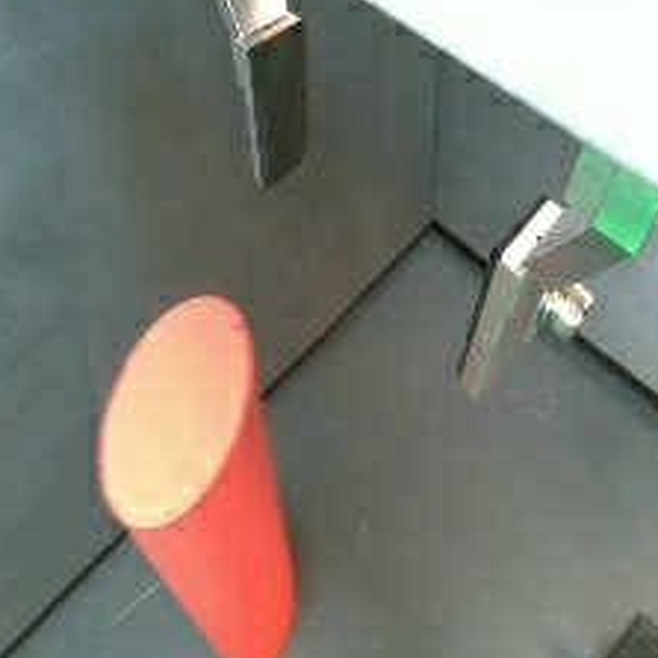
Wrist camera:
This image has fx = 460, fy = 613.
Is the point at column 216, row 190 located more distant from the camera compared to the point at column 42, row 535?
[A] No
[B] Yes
B
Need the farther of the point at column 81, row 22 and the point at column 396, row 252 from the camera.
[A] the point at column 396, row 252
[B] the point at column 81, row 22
A
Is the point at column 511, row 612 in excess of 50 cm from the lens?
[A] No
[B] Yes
A
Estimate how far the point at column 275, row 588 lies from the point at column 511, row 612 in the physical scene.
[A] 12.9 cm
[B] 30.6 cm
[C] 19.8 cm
A
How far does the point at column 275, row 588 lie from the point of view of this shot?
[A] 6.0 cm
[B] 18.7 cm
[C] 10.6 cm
B
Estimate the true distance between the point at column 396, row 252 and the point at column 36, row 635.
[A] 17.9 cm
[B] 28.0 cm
B
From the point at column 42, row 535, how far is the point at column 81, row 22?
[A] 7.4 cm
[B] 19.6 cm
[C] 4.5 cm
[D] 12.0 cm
B
